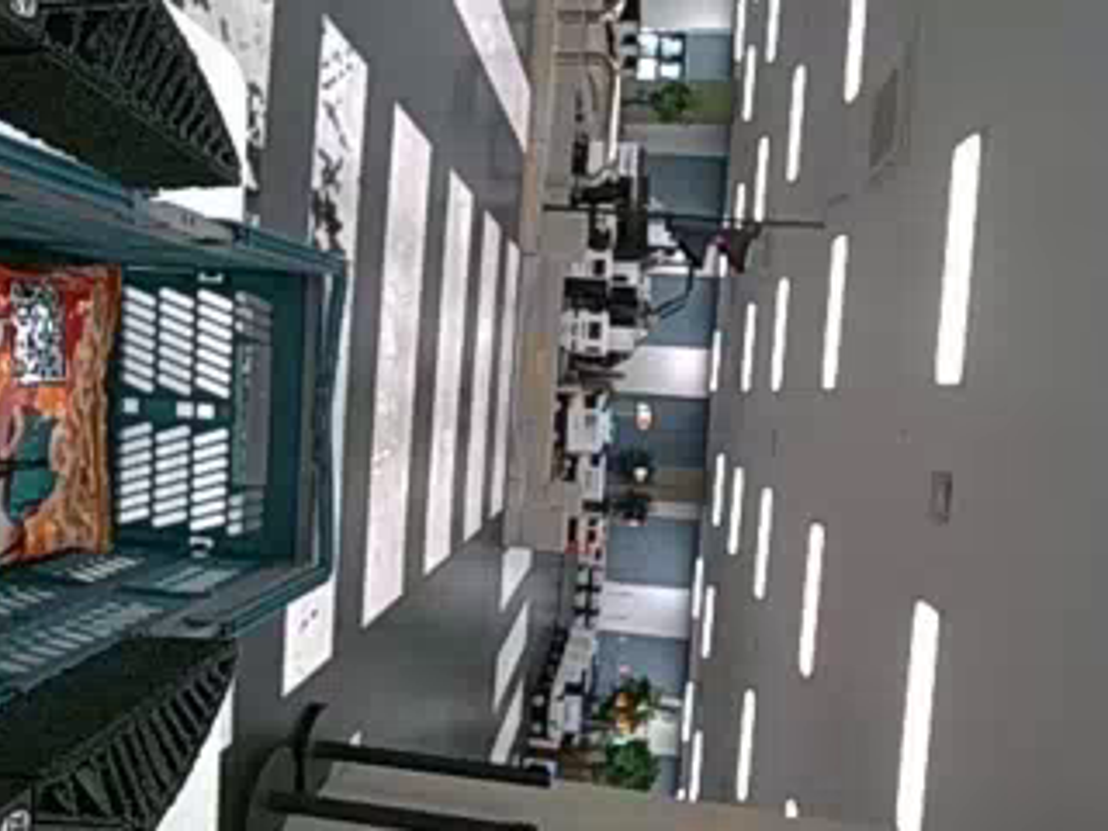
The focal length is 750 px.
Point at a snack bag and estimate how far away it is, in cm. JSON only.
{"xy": [12, 334], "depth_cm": 35.8}
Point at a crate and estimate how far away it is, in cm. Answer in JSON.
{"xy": [223, 451], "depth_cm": 47.1}
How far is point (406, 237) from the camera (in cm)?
341.8
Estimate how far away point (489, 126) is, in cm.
495.5
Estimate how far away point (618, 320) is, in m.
9.992
